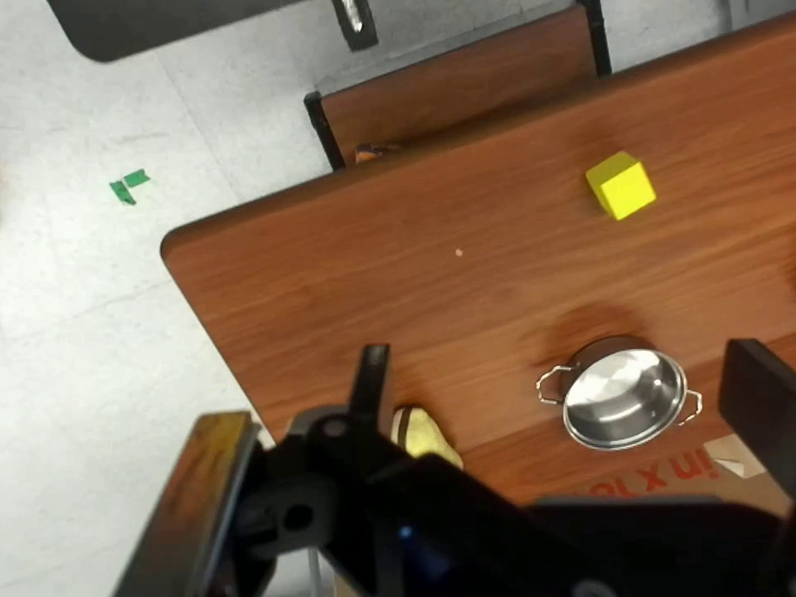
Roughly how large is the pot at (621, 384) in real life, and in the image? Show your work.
Physical size ≈ 10.0 cm
Edges: (567, 429), (674, 360)
Size in pixels = √((674 - 567)² + (429 - 360)²) = 127 px
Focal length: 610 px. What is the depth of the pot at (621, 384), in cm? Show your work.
Depth = focal length · physical size / size in pixels = 610 · 10.0 / 127 = 48.0 cm
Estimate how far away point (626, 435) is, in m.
0.51
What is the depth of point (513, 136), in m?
0.40
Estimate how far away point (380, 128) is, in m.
1.06
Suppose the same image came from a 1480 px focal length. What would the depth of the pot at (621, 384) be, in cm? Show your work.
Depth = focal length · physical size / size in pixels = 1480 · 10.0 / 127 = 116.5 cm
